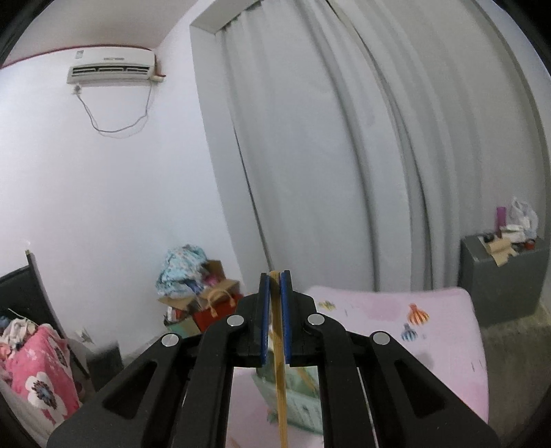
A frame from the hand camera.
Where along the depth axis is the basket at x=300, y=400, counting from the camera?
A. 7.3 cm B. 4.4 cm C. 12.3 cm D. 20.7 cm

D

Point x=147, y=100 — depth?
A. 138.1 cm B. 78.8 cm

A

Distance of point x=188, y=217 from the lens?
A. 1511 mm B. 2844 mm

A

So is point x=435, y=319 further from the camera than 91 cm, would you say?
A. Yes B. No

B

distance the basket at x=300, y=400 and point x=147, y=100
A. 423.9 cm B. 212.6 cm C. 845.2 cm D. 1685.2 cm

B

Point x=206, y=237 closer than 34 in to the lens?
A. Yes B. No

B

